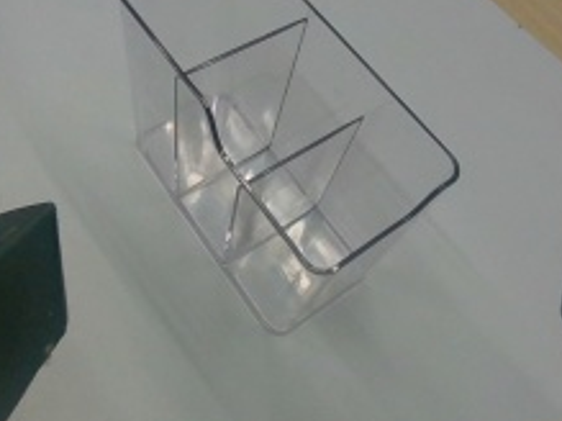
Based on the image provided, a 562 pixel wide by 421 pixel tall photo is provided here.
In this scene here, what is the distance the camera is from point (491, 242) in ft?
0.967

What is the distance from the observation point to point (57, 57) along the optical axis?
0.300 meters

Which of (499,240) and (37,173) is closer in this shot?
(37,173)

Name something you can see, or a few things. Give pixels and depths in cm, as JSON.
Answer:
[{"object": "organiser", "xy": [283, 127], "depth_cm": 27.5}]

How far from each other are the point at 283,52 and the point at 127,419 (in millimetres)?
163

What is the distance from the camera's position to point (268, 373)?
247 millimetres

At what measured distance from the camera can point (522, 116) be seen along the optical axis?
1.101ft

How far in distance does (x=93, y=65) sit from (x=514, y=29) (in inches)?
10.58

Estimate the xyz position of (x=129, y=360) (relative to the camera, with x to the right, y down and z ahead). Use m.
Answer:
(-0.065, 0.064, 0.240)

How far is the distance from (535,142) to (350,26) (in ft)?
0.426

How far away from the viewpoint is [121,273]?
0.255m

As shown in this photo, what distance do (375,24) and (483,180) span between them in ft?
0.394

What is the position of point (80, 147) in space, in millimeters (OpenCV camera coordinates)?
(-102, -32, 279)

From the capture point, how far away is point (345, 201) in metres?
0.262

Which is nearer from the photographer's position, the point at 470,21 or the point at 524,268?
the point at 524,268

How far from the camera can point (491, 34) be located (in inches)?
14.27

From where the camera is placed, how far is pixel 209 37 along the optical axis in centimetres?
24.2
